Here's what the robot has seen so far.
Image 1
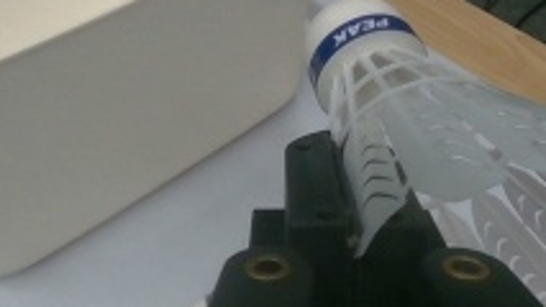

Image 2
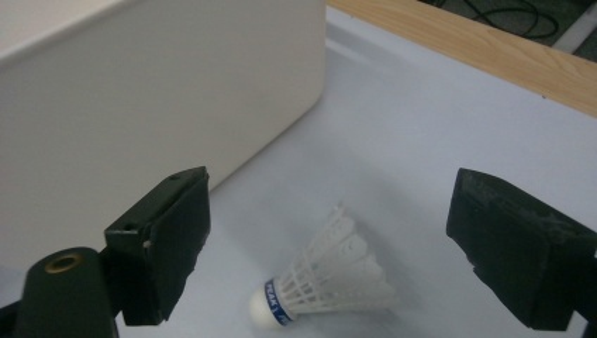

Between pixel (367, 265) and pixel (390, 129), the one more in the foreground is pixel (367, 265).
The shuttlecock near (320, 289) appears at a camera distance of 15.2 centimeters.
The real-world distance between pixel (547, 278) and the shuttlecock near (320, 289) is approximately 10.6 centimeters.
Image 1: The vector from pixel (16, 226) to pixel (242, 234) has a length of 12.2 centimeters.
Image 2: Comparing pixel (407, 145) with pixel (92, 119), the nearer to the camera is pixel (92, 119).
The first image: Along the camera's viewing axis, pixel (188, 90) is 29.7 centimeters out.
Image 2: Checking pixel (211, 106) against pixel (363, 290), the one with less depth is pixel (363, 290).
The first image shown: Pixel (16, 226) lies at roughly 28.1 centimeters from the camera.
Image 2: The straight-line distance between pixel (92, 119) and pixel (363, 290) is 14.1 centimeters.
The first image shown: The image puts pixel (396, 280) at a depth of 8.1 centimeters.
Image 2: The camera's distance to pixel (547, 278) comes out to 6.2 centimeters.
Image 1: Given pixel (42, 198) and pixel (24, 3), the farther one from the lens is pixel (24, 3).
